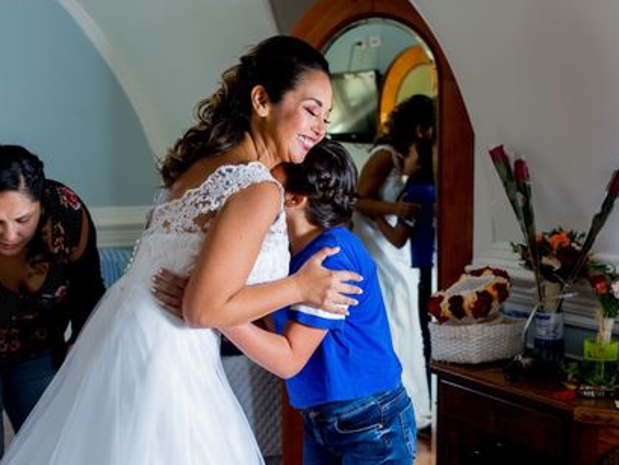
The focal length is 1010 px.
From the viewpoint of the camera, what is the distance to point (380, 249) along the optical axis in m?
3.45

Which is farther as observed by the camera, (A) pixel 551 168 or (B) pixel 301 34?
(B) pixel 301 34

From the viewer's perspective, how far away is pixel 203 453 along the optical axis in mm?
1721

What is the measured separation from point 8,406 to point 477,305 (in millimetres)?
1250

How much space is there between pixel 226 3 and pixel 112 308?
230cm

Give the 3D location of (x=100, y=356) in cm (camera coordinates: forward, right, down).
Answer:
(178, -37, 22)

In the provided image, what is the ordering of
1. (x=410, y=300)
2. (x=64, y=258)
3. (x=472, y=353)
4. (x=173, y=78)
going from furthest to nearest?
1. (x=173, y=78)
2. (x=410, y=300)
3. (x=472, y=353)
4. (x=64, y=258)

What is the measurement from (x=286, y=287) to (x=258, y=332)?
145 millimetres

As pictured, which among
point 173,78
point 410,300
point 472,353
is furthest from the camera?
point 173,78

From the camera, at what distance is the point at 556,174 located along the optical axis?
2.86 meters

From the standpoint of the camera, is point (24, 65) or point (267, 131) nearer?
point (267, 131)

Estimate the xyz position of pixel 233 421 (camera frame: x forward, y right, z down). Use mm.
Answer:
(1833, -139, 347)

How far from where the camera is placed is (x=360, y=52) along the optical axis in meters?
3.48

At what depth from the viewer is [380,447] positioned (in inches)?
81.5

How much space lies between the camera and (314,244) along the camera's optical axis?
6.87ft

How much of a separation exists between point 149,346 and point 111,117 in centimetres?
344

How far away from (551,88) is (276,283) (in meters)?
1.28

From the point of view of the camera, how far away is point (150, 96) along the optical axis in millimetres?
4898

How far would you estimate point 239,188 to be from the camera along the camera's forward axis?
173cm

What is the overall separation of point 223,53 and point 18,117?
1435mm

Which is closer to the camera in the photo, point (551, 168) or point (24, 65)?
point (551, 168)

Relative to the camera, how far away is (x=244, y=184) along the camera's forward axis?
1731 mm

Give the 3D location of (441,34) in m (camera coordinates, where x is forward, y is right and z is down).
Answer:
(2.99, 0.39, -0.58)
